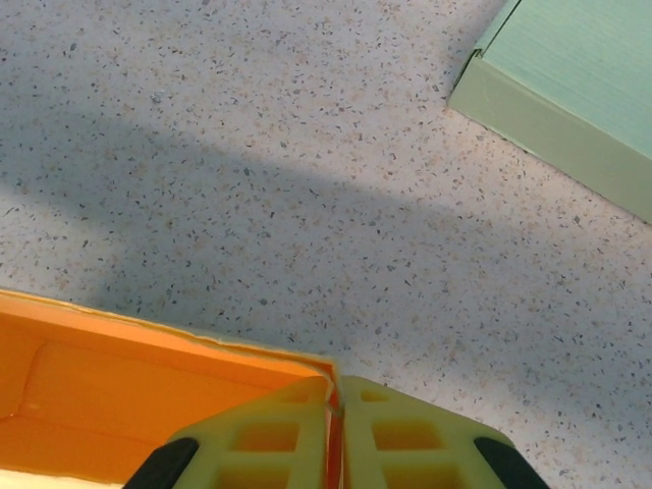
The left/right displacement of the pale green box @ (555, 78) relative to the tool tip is 4.4 inches to the right.
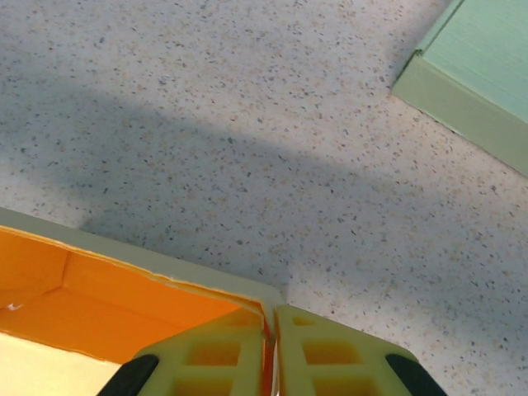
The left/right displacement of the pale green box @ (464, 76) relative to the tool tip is 4.8 inches to the right.
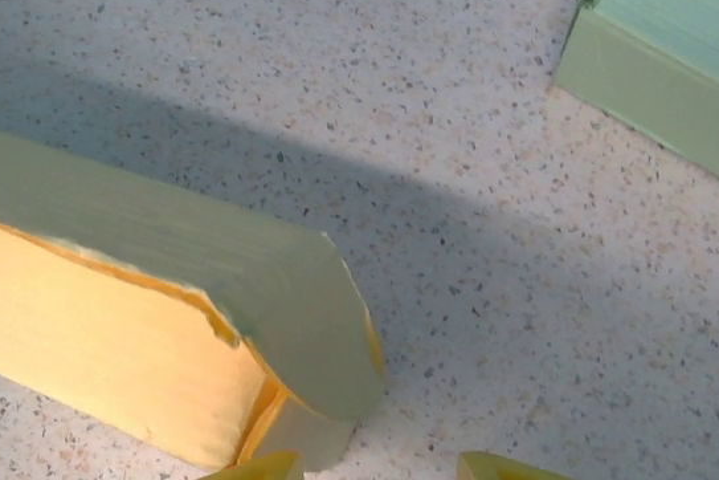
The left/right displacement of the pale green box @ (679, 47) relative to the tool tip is 4.2 inches to the right.
